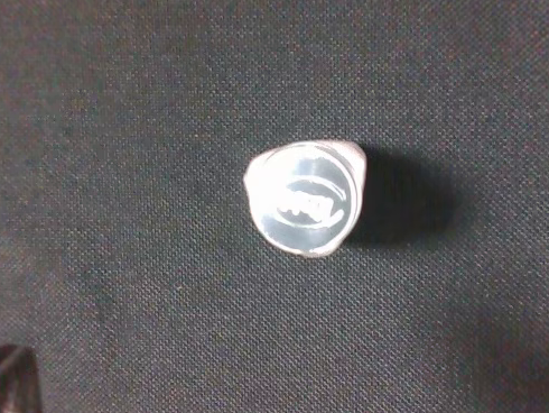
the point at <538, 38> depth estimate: 27 cm
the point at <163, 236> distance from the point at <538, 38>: 17 cm
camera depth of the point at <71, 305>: 29 cm
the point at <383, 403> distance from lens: 29 cm
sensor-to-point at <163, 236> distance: 29 cm
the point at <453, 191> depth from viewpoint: 28 cm
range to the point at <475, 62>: 27 cm
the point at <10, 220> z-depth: 29 cm
